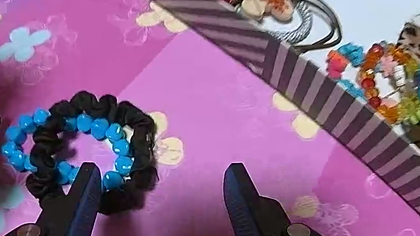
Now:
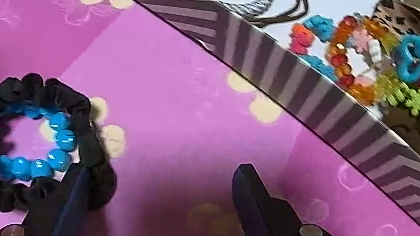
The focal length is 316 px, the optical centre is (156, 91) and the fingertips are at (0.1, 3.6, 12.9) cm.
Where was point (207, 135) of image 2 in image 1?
[254, 147]
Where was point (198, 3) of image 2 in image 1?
[248, 31]
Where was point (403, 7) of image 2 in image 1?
out of view
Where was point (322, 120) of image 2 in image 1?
[354, 136]
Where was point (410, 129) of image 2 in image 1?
out of view
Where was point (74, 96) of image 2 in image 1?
[138, 110]
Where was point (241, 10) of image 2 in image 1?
[284, 38]
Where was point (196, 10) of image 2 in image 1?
[246, 37]
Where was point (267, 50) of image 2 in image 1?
[311, 75]
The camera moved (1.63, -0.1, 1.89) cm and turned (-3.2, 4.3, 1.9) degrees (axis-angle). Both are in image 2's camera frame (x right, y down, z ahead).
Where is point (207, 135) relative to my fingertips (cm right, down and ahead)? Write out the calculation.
Match in image 1: (254, 147)
Lens distortion: too large to triangulate
Depth ~ 13.7 cm
Right of the camera = (x - centre x) * depth / focal length = (207 - 156) * 13.7 / 316 = 2.2 cm
Down from the camera = (y - centre y) * depth / focal length = (135 - 91) * 13.7 / 316 = 1.9 cm
From the fingertips = (right, down, depth) - fingertips = (2.2, 1.9, 13.7) - (0.1, 3.6, 12.9) = (2.1, -1.7, 0.8) cm
If I closed now, would that point be between the fingertips? maybe
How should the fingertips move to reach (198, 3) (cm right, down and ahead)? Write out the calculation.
Match in image 1: (248, 31)
Lens distortion: too large to triangulate
Depth ~ 13.4 cm
Right of the camera ~ 1.8 cm
Down from the camera ~ -3.9 cm
From the fingertips = (right, down, depth) - fingertips = (1.8, -3.9, 13.4) - (0.1, 3.6, 12.9) = (1.7, -7.5, 0.5) cm
If I closed now, would that point be between the fingertips? no
